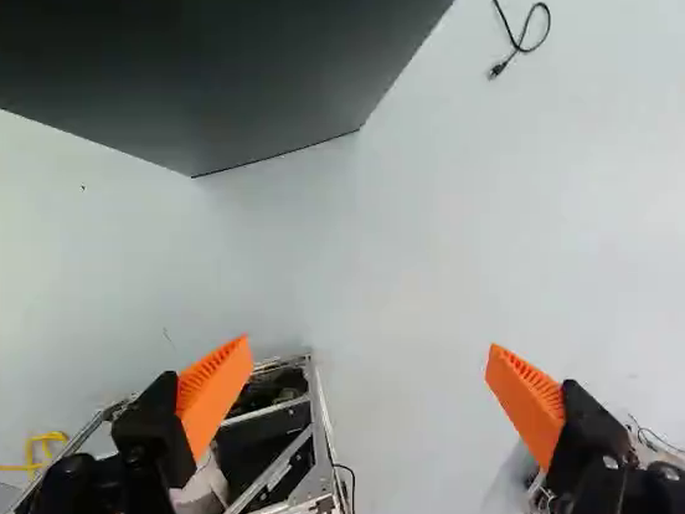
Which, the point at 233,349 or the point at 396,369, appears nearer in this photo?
the point at 233,349

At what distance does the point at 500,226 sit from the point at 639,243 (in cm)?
67.2

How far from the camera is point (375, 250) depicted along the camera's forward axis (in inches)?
37.64

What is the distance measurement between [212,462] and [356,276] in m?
0.598

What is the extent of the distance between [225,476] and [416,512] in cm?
103.6

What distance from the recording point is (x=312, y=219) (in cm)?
90.8

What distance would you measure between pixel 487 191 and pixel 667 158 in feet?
2.659

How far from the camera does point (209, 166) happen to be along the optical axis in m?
0.740

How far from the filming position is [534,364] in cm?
113.1

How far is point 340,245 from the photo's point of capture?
0.935 m

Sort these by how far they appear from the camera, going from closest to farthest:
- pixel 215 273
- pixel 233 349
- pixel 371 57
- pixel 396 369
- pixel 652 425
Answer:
pixel 233 349 → pixel 371 57 → pixel 215 273 → pixel 396 369 → pixel 652 425

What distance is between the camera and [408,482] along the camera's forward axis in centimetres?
110.9

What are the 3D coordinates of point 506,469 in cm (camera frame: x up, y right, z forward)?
(-97.0, 74.6, 119.1)

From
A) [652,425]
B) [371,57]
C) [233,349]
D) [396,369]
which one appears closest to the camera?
[233,349]

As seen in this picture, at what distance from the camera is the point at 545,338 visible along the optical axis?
111.6cm

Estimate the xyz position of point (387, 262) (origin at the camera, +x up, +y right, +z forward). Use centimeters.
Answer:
(-2.3, 15.0, 96.9)

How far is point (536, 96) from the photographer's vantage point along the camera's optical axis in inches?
38.20

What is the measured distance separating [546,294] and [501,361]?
1.180 meters

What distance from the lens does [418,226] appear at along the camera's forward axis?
975mm

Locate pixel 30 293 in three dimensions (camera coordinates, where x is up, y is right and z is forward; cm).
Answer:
(-9.4, -77.3, 78.6)

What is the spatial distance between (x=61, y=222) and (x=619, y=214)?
1.791 meters

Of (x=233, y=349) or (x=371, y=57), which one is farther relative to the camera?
(x=371, y=57)

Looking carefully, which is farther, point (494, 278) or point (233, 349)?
point (494, 278)
